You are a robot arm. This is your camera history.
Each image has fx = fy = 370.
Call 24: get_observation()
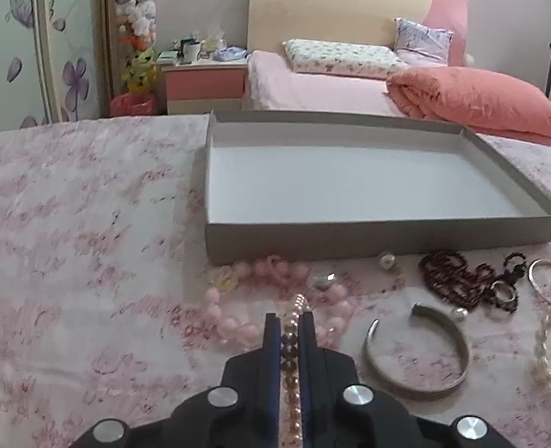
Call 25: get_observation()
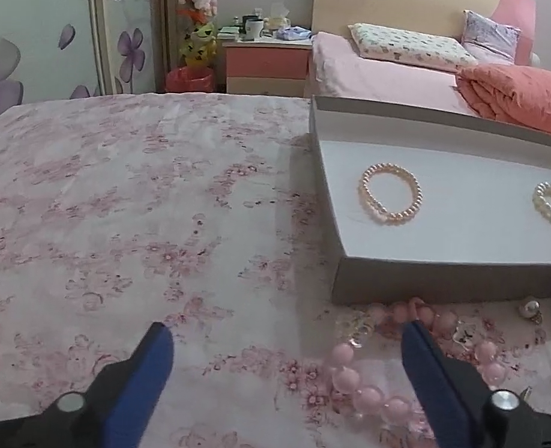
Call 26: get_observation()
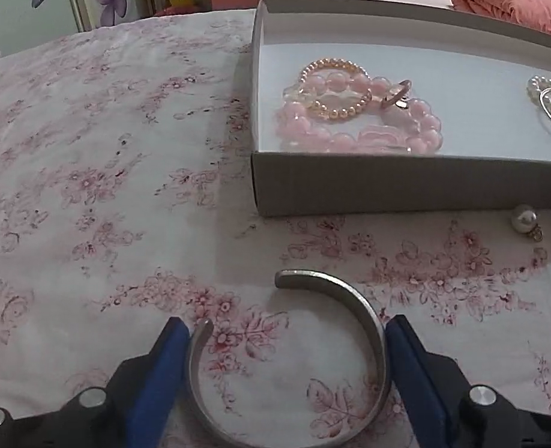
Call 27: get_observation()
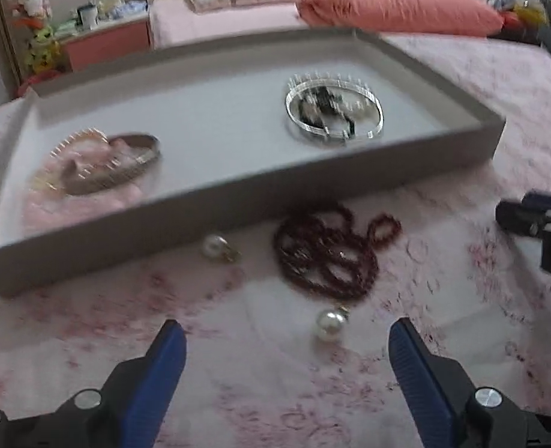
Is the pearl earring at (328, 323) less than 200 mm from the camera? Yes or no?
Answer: yes
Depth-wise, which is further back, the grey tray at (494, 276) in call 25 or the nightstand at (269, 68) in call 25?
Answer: the nightstand
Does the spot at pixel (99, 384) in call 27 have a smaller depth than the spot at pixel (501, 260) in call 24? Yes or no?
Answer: yes
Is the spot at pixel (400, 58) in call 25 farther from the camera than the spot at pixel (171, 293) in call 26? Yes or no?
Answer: yes
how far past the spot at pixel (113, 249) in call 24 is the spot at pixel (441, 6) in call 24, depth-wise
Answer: 1699 mm
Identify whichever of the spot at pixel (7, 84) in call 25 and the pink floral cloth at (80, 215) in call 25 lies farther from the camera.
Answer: the spot at pixel (7, 84) in call 25
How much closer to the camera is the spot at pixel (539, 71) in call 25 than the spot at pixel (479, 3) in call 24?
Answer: 882 mm
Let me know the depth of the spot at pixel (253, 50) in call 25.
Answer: 1751 mm
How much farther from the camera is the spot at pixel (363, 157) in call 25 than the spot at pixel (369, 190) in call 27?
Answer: 102 mm
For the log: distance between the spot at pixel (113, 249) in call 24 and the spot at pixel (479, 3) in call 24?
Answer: 2827 mm
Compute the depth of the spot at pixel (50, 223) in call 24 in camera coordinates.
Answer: 268 mm
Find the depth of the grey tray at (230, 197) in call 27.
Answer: 164 mm
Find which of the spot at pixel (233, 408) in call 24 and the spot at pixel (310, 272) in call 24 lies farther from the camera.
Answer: the spot at pixel (310, 272) in call 24
